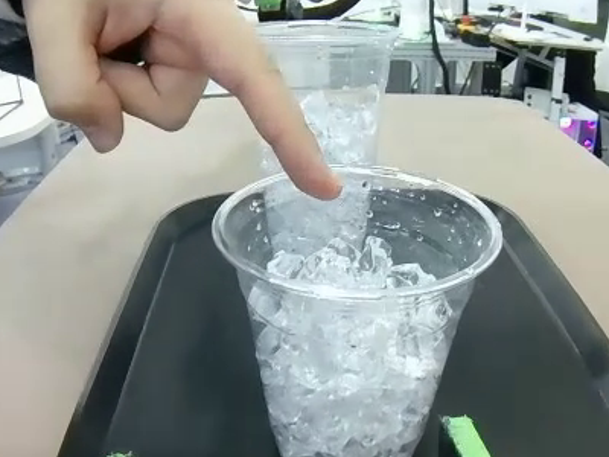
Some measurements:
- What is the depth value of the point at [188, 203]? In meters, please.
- 0.411 m
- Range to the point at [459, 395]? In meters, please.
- 0.251 m
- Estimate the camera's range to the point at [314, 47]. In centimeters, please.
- 25.6 cm
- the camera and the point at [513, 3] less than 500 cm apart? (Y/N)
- Y
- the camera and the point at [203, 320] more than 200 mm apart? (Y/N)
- Y
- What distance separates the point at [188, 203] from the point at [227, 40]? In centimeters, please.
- 23.5 cm
